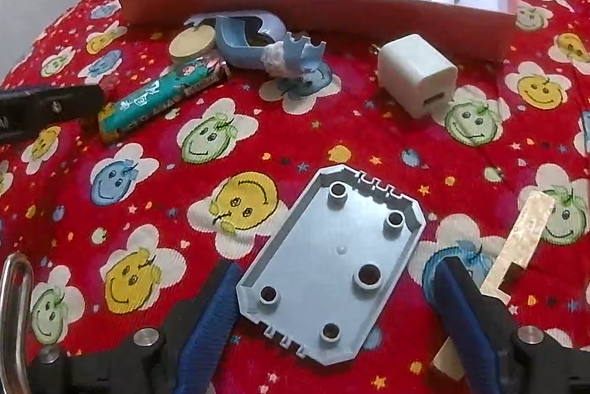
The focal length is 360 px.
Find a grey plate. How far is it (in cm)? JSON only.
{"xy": [335, 264], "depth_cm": 12.2}
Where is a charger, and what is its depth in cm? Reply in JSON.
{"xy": [417, 76], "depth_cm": 14.7}
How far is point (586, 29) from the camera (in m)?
0.202
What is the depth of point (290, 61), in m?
0.161
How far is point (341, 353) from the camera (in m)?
0.105
